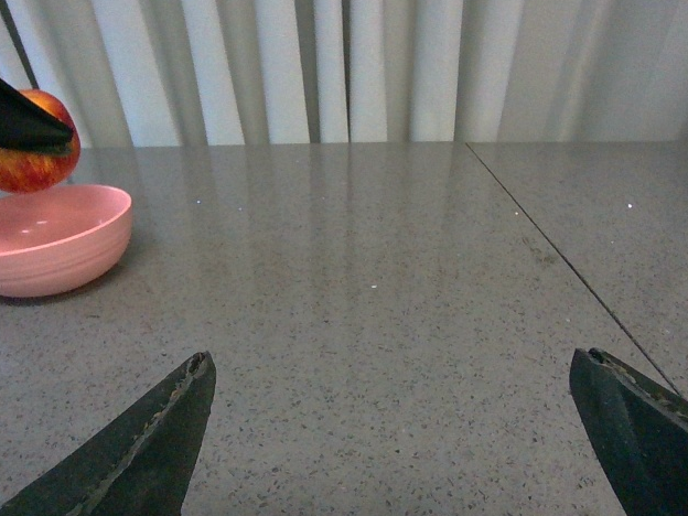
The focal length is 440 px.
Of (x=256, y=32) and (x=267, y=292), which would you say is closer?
(x=267, y=292)

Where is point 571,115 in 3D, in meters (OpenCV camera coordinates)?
(0.381, -0.239, 0.731)

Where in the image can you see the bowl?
[51,240]

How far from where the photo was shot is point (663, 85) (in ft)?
2.250

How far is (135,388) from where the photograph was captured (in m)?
0.257

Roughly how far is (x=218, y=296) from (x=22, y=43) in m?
0.615

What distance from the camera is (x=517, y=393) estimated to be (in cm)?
25.2

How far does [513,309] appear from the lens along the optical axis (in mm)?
322

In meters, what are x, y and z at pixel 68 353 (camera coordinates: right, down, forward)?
(-0.180, 0.062, 0.284)

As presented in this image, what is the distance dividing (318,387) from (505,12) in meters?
0.622

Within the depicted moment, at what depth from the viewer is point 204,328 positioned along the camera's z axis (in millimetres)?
306

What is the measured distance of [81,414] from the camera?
0.242 meters

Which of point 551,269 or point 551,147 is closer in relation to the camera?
point 551,269

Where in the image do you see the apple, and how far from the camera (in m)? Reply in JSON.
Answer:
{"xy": [32, 171], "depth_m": 0.282}

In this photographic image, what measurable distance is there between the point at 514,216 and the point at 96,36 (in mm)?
656

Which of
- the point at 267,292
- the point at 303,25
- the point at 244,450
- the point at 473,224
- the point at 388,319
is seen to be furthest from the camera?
the point at 303,25

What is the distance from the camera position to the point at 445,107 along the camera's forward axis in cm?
70.1

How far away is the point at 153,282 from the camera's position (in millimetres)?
356

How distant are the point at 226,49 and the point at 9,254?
1.645 ft
